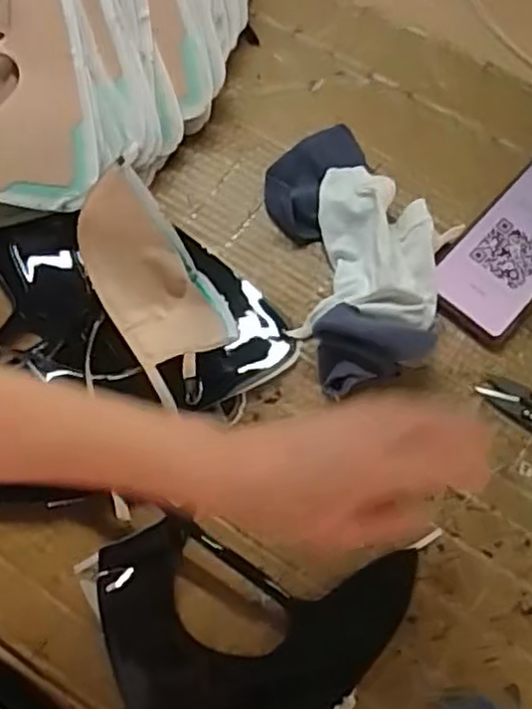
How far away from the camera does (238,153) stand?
60.3 cm

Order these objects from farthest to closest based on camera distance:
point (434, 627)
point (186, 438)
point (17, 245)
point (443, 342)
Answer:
1. point (17, 245)
2. point (443, 342)
3. point (434, 627)
4. point (186, 438)

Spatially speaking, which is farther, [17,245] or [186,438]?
[17,245]

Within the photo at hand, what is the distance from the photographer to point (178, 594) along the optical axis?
0.497 m

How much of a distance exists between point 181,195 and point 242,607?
32.0cm

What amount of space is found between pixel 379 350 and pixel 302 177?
0.169m

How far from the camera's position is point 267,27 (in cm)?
64.5

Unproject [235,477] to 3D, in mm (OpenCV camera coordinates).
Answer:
(-15, 63, 375)

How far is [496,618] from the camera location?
0.477 metres

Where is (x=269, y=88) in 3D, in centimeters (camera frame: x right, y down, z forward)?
(0.4, -24.0, 63.1)

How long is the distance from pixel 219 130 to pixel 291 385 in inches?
9.30

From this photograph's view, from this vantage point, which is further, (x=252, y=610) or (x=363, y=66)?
(x=363, y=66)

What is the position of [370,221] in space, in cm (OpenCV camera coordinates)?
(8.2, -10.5, 55.2)

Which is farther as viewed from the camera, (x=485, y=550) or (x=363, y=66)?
(x=363, y=66)

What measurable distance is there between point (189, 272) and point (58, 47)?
212 mm

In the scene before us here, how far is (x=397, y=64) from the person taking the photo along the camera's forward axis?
0.628 m

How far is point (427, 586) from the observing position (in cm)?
48.4

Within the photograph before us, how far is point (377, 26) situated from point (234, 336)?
363 millimetres

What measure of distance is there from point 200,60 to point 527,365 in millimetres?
357

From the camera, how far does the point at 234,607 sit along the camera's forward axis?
0.487 metres

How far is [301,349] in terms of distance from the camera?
0.543 metres

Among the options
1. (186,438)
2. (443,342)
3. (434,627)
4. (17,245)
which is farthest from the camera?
(17,245)

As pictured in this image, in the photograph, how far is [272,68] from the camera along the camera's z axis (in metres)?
0.636
